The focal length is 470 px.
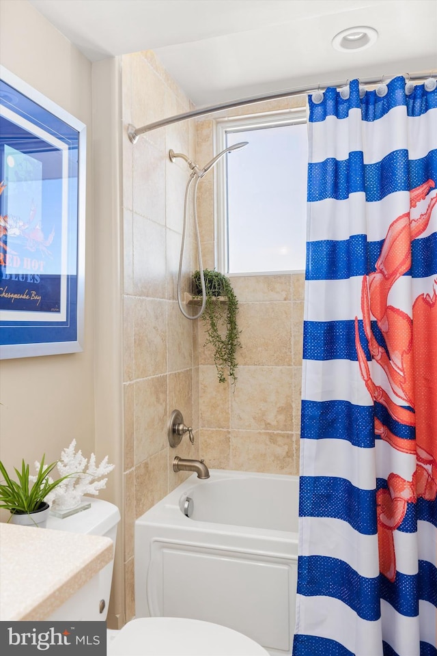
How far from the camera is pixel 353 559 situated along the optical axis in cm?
151

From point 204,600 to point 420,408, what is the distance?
43.8 inches

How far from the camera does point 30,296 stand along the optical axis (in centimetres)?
141

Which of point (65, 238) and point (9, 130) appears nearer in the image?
point (9, 130)

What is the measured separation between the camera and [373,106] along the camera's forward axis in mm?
1565

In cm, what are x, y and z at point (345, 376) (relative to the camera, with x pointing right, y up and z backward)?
(42, -16, -153)

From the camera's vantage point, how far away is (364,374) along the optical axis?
1479 millimetres

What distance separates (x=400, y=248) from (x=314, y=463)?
2.49ft

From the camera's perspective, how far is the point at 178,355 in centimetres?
242

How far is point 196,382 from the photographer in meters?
2.70

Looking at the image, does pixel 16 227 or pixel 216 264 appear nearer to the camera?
pixel 16 227

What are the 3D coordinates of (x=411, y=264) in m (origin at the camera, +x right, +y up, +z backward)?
(0.62, 0.20, -1.49)

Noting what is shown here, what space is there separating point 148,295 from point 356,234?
0.96m

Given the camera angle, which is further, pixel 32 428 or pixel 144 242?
pixel 144 242

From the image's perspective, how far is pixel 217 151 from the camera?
9.09 feet

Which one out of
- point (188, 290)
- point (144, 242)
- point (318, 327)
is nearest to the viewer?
point (318, 327)

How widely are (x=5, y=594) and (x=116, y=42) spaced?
1.77 metres

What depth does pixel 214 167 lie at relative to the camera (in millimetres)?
2752

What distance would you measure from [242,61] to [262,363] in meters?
1.55

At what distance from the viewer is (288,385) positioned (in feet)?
8.47

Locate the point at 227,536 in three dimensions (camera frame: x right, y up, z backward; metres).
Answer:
(0.03, -0.80, -1.79)

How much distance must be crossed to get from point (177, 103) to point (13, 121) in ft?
4.40

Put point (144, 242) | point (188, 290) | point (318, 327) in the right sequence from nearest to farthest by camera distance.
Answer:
point (318, 327) < point (144, 242) < point (188, 290)
